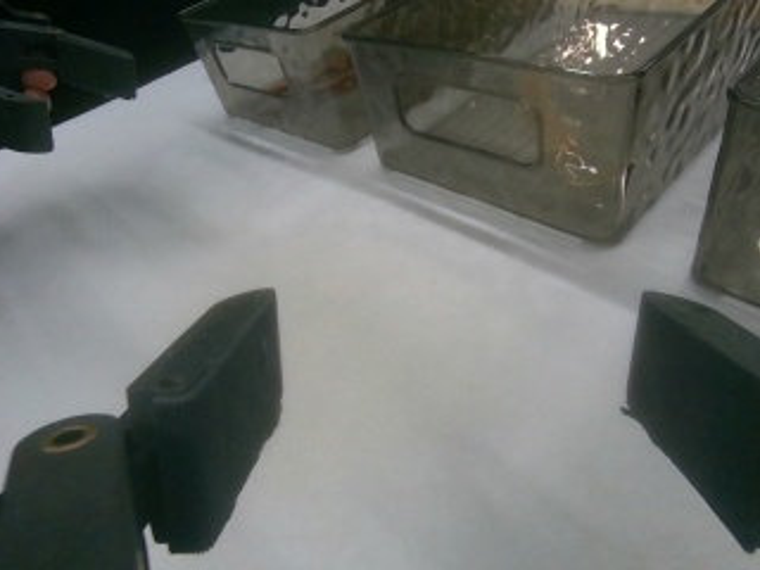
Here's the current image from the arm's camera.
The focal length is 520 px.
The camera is 15.9 cm above the table.
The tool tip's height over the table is 7.6 cm.
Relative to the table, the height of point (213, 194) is 0.0 cm.
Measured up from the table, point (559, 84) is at 7.3 cm.
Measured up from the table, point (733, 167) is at 5.5 cm.
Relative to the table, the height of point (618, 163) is 4.3 cm.
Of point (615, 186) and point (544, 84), point (544, 84) is higher.
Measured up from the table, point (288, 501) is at 0.0 cm.
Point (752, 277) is 1.6 cm above the table.
